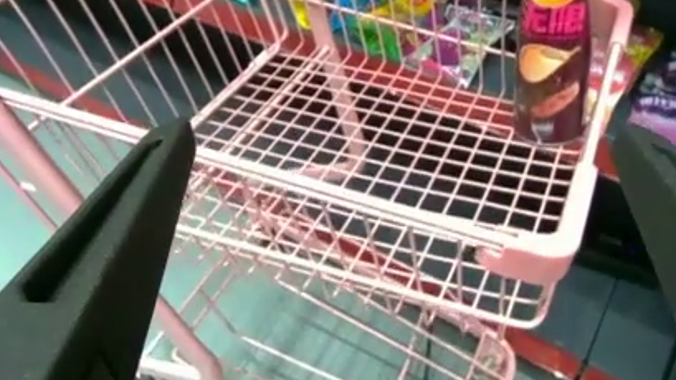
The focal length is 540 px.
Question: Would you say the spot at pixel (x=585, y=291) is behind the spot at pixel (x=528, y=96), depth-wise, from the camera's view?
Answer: yes

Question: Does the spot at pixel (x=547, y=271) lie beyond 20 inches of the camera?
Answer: no

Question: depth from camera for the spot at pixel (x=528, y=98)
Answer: approx. 18.0 inches

